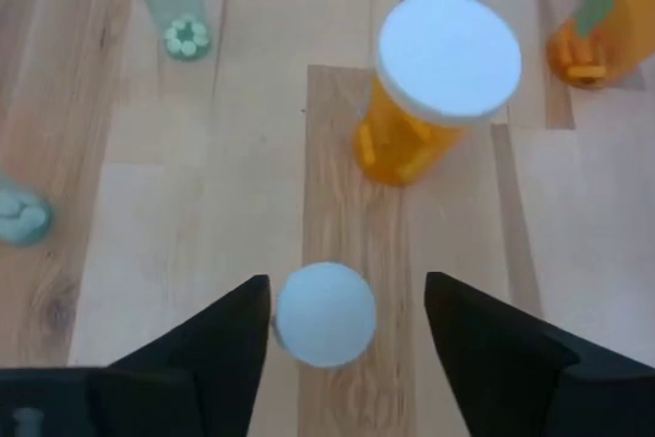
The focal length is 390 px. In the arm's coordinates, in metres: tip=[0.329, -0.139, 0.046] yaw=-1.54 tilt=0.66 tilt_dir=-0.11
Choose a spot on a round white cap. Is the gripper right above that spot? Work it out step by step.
Round white cap: pixel (325, 312)
Where the gripper would land: (345, 291)
Gap right in the image: about -0.007 m
Gap up in the image: about -0.007 m
Image right, in the arm's axes = (cos(yaw), sin(yaw)) = (cos(-1.54), sin(-1.54)) = (0.031, -1.000)
Image up, in the arm's axes = (-sin(yaw), cos(yaw)) = (1.000, 0.031)
Move = gap right * image right + gap up * image up = -0.007 * (0.031, -1.000) + (-0.007) * (1.000, 0.031) = (-0.007, 0.007) m
New position = tip + move = (0.329, -0.139) + (-0.007, 0.007) = (0.322, -0.132) m
Distance to move = sqrt((-0.007)^2 + 0.007^2) = 0.010 m
Lined up (within 0.02 m)? 0.010 < 0.02, so yes
